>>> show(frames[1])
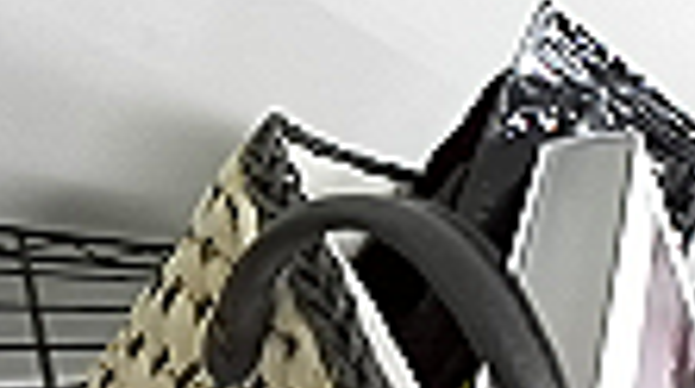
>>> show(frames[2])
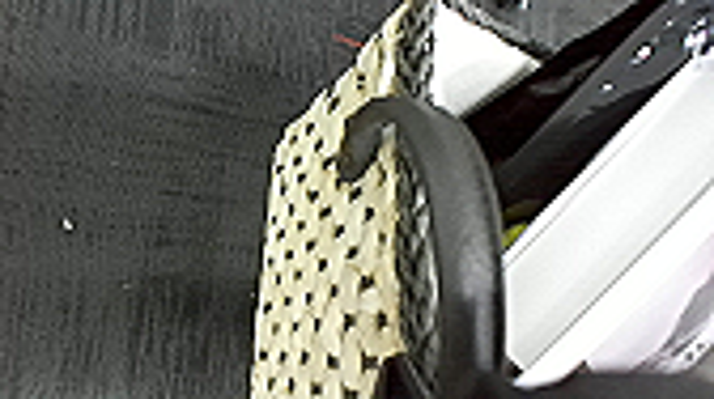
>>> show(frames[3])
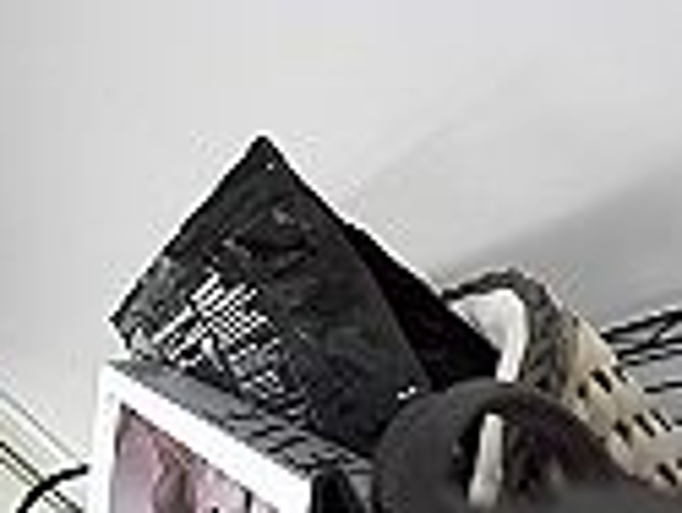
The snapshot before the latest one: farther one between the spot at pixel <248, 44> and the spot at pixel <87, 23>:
The spot at pixel <248, 44>
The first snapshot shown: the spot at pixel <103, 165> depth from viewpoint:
420 millimetres
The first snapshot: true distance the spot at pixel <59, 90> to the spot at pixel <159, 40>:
69 millimetres
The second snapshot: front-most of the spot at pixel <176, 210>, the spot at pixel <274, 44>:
The spot at pixel <176, 210>
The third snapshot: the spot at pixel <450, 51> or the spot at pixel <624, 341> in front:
The spot at pixel <450, 51>
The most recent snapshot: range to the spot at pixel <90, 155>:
569 millimetres
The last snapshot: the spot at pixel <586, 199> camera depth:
383 millimetres
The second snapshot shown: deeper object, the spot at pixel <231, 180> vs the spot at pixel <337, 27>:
The spot at pixel <337, 27>
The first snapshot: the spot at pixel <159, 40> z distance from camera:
384 millimetres
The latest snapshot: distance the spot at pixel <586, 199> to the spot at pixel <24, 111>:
640 millimetres
